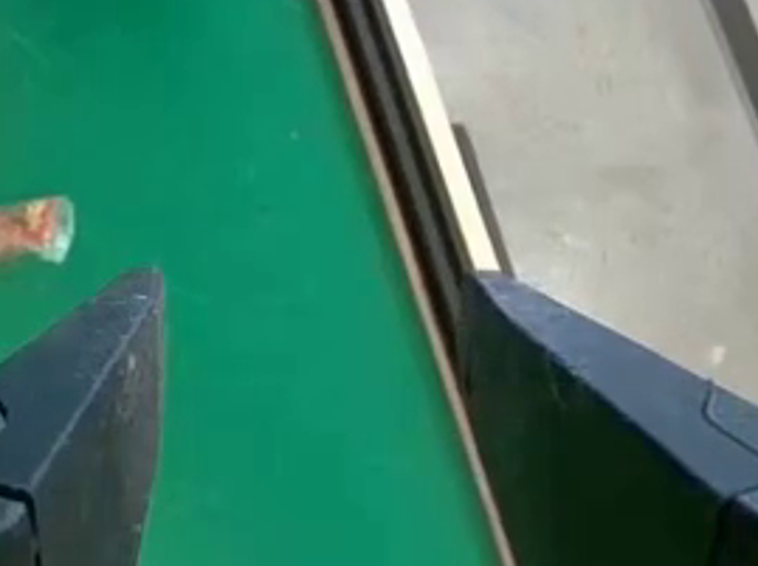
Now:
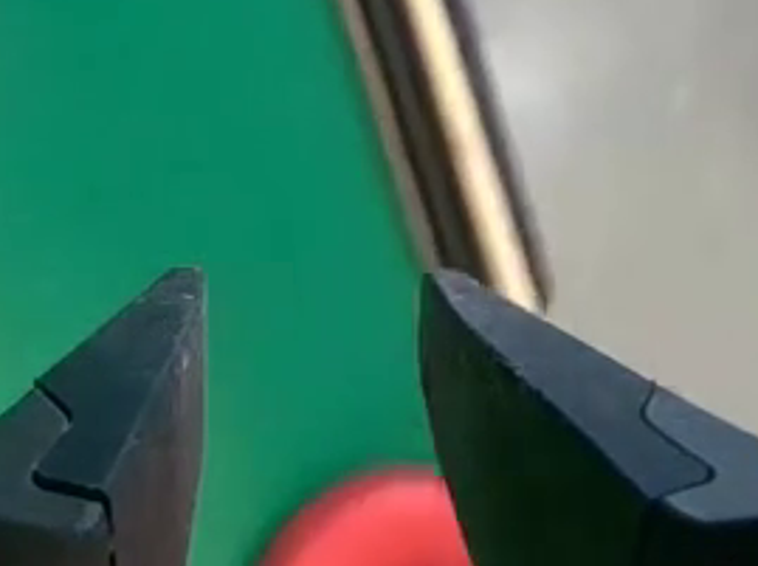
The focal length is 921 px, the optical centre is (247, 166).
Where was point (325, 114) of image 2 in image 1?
[419, 468]
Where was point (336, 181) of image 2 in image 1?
[432, 542]
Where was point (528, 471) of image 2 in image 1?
on the gripper
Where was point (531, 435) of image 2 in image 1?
on the gripper
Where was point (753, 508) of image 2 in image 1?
on the gripper
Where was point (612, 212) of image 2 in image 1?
hidden
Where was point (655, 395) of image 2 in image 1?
on the gripper
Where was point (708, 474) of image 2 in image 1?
on the gripper
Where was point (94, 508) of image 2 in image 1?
on the gripper
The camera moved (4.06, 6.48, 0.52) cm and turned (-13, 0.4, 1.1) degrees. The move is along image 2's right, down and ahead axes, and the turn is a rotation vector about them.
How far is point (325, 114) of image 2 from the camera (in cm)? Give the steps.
Match in image 1: (419, 468)
Lens distortion: small
With the camera's turn undone = (419, 468) rotated by (13, -0.4, -1.1) degrees = (408, 246)
Disparity in y = 246 - 114 = 132 px
Pixels from centre = 246 - 166 = 80 px
Depth = (focal length * move down - pixels from centre * move ahead) / disparity = (921 * 6.48 - 80 * 0.52) / 132 = (5968.08 - 41.6) / 132 = 5926.48 / 132 = 44.9 cm
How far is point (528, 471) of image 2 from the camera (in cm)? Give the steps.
Match in image 1: it moves with the camera, so can't triangulate
Depth ≈ 7.6 cm
